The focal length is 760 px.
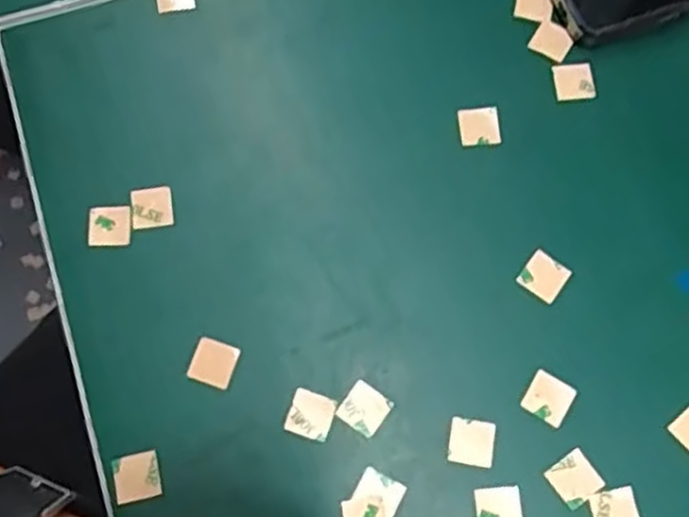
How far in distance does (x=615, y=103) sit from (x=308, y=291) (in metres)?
0.14

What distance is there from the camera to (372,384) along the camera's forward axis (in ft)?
0.89

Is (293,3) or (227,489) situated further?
(293,3)

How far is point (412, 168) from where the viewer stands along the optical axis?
0.30 meters

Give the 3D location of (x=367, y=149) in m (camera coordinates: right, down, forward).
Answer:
(0.009, -0.043, 0.298)

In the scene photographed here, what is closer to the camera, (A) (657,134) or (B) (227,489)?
(B) (227,489)

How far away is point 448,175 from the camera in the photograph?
29.7 cm

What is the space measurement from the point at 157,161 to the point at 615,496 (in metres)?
0.21

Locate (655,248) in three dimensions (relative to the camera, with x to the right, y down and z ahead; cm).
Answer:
(11.8, -0.4, 29.1)

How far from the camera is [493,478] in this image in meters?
0.27

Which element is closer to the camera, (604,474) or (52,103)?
(604,474)

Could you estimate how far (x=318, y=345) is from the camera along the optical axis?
27.7cm

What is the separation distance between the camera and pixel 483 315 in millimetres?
283

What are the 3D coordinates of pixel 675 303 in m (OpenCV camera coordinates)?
(0.123, 0.017, 0.285)

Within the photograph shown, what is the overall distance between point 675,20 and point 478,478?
0.664 ft

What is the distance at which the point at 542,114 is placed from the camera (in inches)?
12.02

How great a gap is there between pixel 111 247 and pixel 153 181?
0.03 meters

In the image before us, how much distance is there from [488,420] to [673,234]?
4.03 inches

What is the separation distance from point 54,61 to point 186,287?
0.11m

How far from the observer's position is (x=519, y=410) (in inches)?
10.74

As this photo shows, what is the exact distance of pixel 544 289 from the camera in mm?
284
